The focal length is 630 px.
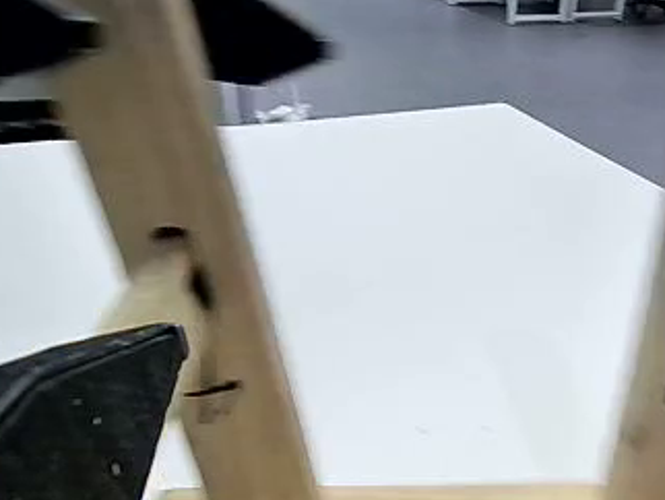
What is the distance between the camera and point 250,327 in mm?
201

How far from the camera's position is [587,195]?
55.0 cm

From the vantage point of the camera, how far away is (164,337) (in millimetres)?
95

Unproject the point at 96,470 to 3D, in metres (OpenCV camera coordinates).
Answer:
(-0.028, 0.027, 0.078)

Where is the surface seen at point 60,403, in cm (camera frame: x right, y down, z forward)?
(-3.0, 1.7, 7.2)

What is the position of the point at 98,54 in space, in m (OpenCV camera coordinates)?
(-0.056, -0.047, 0.169)

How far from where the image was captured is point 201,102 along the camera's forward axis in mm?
174

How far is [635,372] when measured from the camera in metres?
0.20

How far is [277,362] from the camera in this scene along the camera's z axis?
0.687 ft

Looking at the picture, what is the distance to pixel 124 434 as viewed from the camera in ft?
0.28

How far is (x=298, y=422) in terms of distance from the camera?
0.22 metres

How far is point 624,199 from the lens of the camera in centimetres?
53.7
